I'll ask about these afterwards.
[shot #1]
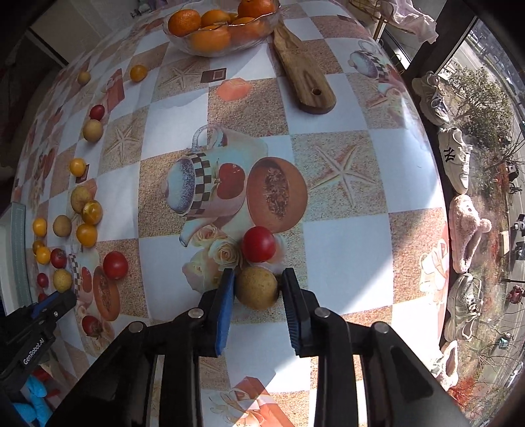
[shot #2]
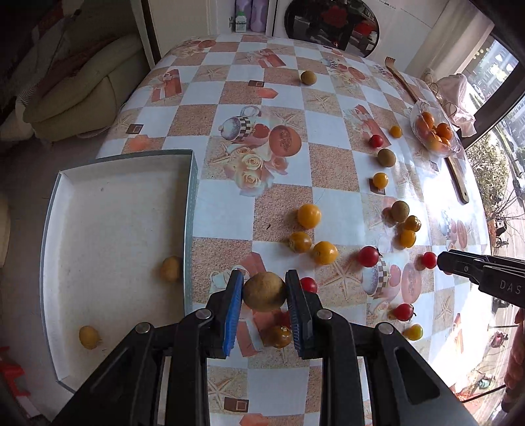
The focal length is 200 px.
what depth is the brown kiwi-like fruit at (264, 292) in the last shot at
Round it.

11 cm

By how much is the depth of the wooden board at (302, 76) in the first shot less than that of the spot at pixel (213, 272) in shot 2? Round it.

6 cm

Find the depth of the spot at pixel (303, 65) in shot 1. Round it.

14 cm

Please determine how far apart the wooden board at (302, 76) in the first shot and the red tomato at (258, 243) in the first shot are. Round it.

14 cm

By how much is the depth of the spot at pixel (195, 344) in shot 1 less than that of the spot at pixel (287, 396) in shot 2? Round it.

9 cm

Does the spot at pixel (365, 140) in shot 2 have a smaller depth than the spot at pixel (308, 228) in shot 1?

no

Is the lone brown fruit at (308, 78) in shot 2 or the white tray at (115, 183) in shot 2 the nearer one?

the white tray

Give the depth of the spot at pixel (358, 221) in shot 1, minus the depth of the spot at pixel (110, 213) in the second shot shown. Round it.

-6 cm

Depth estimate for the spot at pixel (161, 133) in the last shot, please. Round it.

24 cm

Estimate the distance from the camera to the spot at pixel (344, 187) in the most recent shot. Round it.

23 cm

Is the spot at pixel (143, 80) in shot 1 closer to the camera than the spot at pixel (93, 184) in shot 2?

yes

